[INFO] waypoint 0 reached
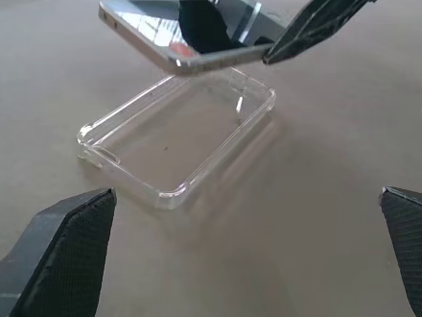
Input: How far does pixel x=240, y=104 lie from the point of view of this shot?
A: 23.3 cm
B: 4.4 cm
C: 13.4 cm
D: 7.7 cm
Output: A
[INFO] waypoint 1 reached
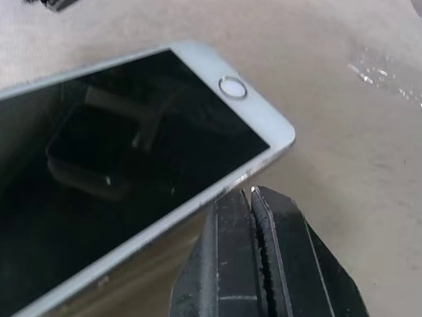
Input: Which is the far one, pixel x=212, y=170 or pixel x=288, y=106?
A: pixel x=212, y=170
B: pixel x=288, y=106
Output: B
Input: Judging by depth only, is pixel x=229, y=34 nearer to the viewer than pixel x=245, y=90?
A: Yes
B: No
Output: B
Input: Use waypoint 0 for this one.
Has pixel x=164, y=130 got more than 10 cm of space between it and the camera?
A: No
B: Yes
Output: B
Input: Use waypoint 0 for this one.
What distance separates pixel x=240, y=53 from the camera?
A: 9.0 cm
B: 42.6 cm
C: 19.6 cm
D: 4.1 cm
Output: C
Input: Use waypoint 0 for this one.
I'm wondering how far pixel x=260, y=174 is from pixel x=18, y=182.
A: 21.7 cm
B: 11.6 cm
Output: B
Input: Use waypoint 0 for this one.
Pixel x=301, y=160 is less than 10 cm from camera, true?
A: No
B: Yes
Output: A
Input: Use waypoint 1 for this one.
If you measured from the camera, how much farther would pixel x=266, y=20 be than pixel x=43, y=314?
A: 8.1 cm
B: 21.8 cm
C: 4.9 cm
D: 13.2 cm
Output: D
